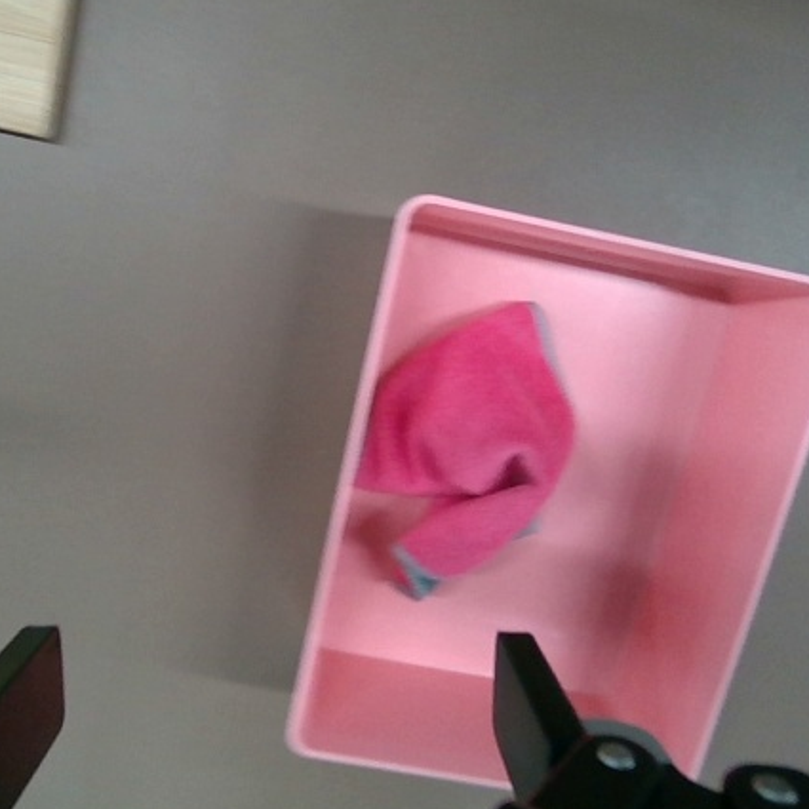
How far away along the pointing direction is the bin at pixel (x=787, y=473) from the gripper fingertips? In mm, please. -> 237
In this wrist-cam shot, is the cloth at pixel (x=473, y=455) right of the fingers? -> Yes.
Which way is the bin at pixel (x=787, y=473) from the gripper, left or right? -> right
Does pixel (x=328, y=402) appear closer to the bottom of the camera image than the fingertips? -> No.
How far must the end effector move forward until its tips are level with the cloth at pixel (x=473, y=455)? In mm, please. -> 276
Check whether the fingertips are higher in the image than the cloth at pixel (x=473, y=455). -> No.
